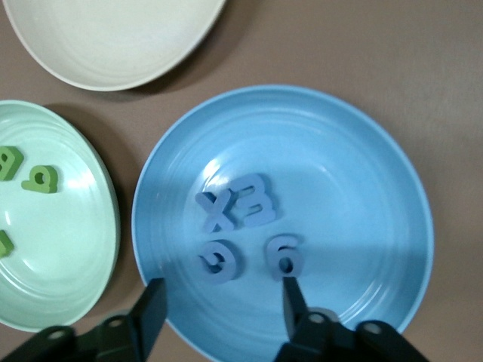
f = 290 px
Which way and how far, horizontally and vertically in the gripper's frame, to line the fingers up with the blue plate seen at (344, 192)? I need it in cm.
right 7.9, up 4.9
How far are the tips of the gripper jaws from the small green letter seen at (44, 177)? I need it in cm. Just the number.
20.7
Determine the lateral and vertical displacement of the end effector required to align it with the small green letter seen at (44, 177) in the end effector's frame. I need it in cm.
left 16.9, up 5.2
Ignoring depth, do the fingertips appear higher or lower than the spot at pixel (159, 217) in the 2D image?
lower
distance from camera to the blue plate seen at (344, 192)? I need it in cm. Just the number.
19.4
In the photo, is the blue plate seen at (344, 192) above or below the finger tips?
above
